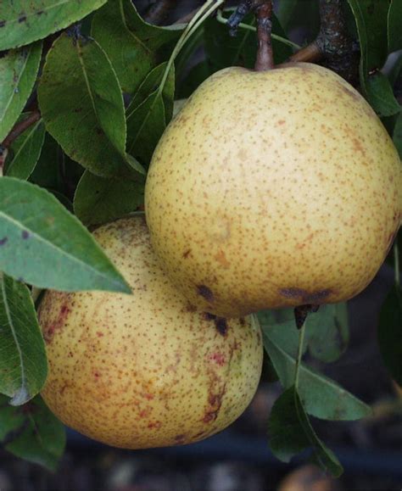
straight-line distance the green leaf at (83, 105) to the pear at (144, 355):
8.3 centimetres
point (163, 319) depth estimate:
43.6 centimetres
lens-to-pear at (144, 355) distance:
43.2 centimetres
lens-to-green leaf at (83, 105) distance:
42.2 centimetres
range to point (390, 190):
40.0 centimetres
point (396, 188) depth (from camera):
40.5 centimetres
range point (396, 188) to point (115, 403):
11.6 centimetres
